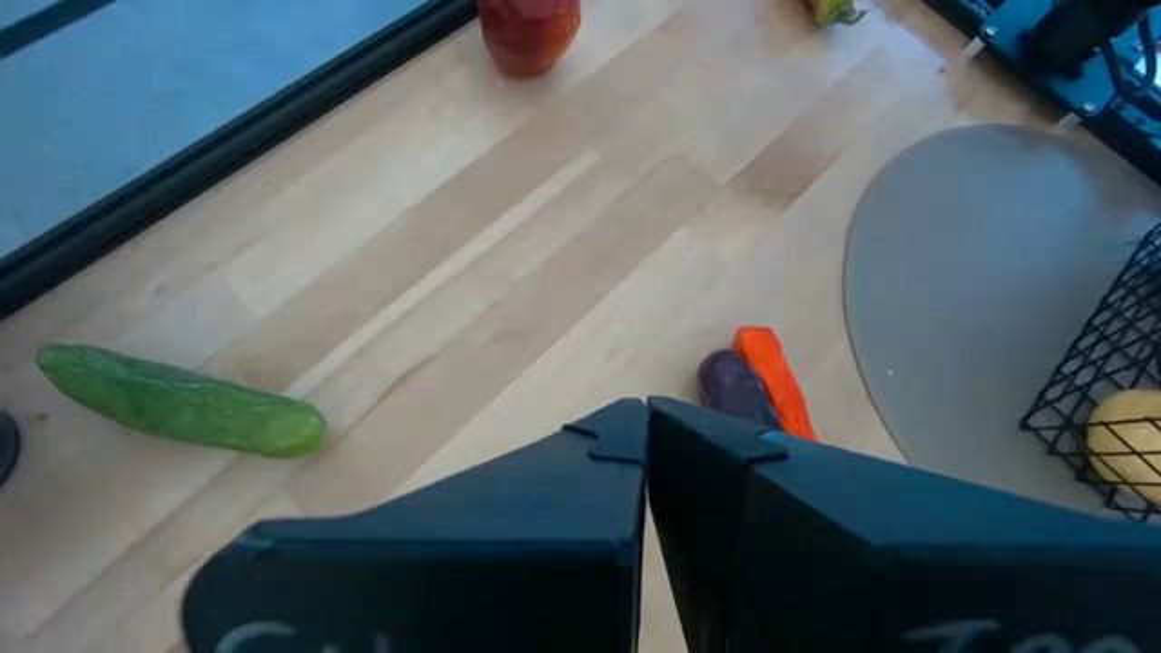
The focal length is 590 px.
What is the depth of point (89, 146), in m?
1.243
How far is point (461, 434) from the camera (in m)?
0.371
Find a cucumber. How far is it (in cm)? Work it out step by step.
Position in the image: (178, 399)
Opposite edges: (40, 369), (323, 440)
Apparent size = sqrt((323 - 40)**2 + (440 - 369)**2) = 292 px
Real size ~ 16.0 cm
Depth = focal length * real size / apparent size = 590 * 16.0 / 292 = 32.3 cm
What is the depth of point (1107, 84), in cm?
52.7
